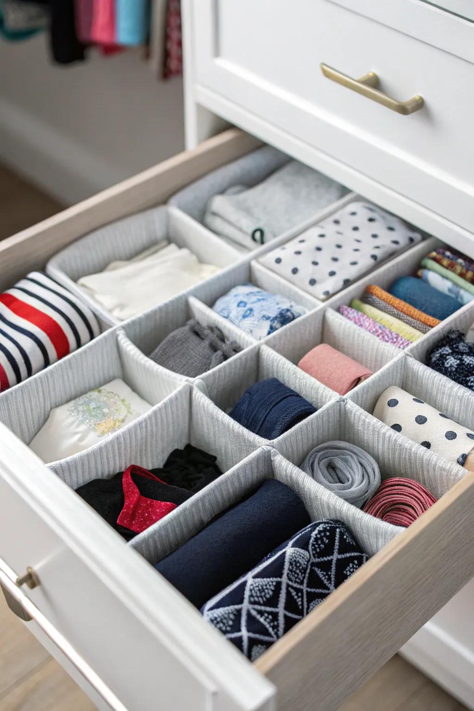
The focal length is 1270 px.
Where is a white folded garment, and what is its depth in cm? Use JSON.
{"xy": [146, 281], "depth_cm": 143.2}
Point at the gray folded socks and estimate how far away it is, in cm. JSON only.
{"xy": [271, 205], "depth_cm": 150.6}
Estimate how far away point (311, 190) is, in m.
1.52
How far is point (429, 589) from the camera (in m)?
1.13
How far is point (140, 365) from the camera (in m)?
1.31
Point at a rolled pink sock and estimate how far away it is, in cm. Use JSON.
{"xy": [333, 368], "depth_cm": 131.1}
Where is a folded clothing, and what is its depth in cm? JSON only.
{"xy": [285, 586], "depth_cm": 110.5}
